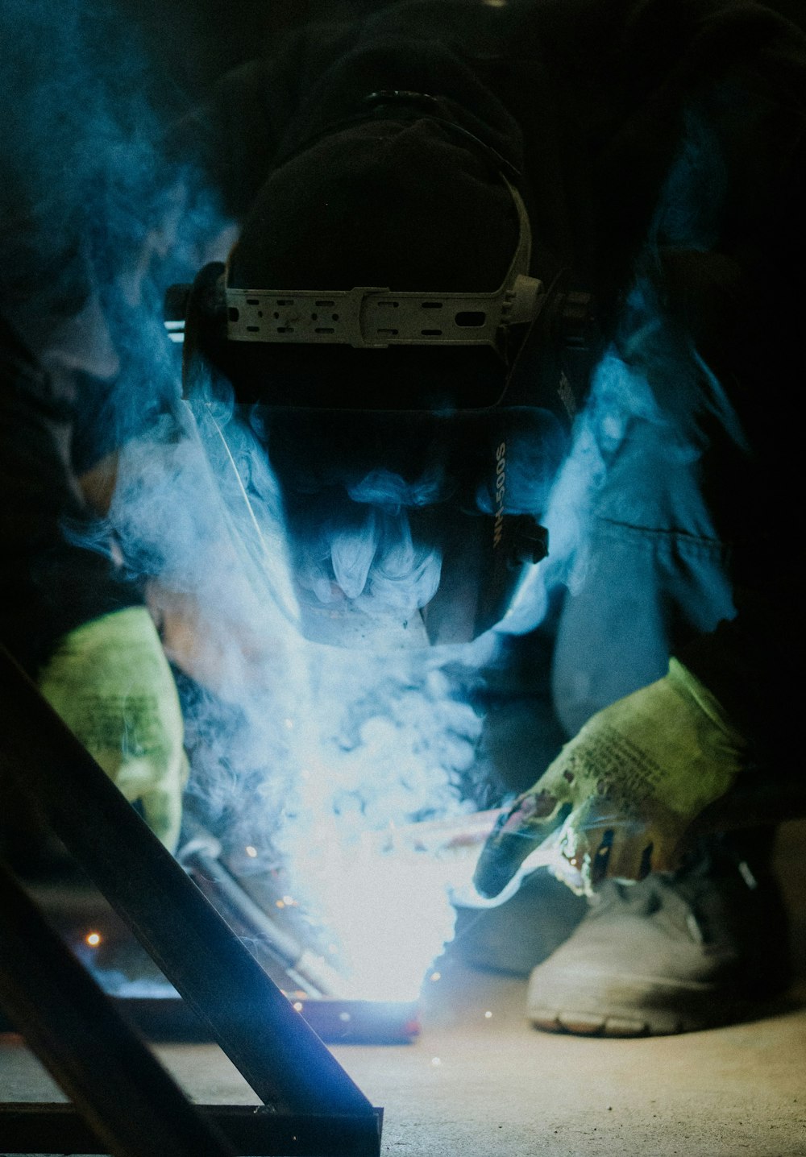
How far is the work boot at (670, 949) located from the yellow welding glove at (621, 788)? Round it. approx. 6 in
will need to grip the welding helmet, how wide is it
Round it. approx. 10 in
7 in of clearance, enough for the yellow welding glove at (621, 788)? yes
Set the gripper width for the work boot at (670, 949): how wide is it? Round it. approx. 5 in
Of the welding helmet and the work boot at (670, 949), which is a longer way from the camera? the work boot
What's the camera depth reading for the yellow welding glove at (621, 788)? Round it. approx. 41 in
